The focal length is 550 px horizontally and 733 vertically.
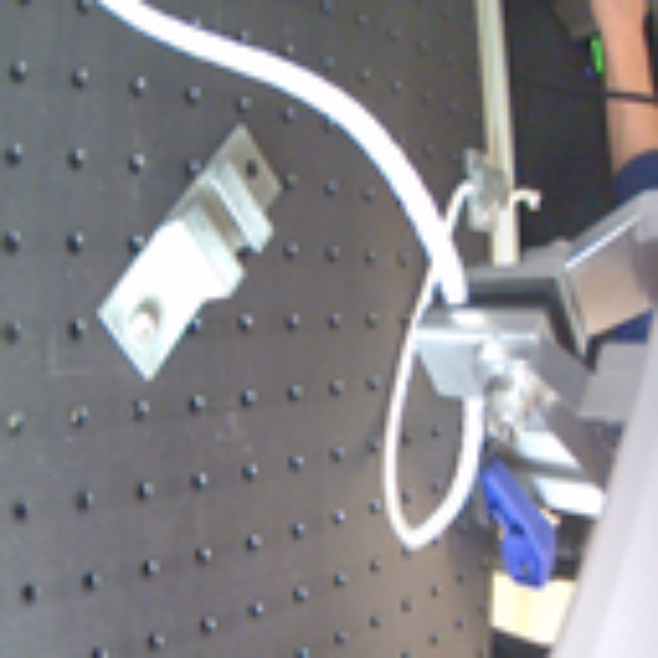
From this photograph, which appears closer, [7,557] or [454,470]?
[7,557]

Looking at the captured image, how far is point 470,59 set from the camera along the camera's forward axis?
1.121 feet

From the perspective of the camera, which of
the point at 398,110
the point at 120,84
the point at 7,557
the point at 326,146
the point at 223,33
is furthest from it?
the point at 398,110

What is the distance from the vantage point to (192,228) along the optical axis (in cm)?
19.3

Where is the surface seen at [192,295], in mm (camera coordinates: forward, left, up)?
(219, 54, 12)

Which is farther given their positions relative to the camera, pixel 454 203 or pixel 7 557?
pixel 454 203

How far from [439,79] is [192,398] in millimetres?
211

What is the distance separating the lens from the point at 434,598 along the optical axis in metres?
0.317

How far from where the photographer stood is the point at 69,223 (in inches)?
7.51

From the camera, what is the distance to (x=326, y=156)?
26.6 centimetres

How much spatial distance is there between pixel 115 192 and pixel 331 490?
0.147m

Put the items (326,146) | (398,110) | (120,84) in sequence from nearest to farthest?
(120,84) < (326,146) < (398,110)

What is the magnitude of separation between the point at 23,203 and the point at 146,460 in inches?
3.51

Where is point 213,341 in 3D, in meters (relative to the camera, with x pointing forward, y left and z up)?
(0.229, 0.048, -0.003)

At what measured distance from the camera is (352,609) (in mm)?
276

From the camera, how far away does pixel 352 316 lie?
27.5 cm

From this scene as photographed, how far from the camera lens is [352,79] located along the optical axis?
0.277 metres

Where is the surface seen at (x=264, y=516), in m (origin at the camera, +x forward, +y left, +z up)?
(0.244, 0.028, -0.063)

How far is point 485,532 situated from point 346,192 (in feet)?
0.643

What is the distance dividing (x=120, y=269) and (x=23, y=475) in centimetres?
7.0

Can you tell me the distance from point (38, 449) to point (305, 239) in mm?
139

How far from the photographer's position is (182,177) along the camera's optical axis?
220 mm

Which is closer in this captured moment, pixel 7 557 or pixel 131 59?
pixel 7 557
